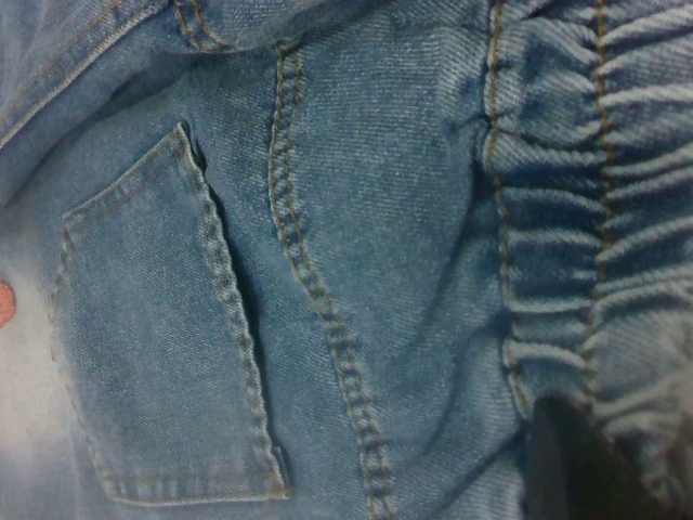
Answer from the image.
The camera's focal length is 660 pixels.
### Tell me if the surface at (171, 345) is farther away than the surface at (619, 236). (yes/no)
yes

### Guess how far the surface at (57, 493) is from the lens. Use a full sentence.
From the viewpoint of this photo, the surface at (57, 493) is 0.305 m away.

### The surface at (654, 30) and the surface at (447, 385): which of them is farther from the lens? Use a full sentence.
Between the surface at (654, 30) and the surface at (447, 385), the object deeper in the scene is the surface at (447, 385).

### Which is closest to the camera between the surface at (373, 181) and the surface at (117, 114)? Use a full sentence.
Comparing the surface at (373, 181) with the surface at (117, 114), the nearer to the camera is the surface at (373, 181).

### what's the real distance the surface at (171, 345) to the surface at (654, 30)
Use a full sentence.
A string stretched from the surface at (171, 345) to the surface at (654, 30) would measure 0.174 m.

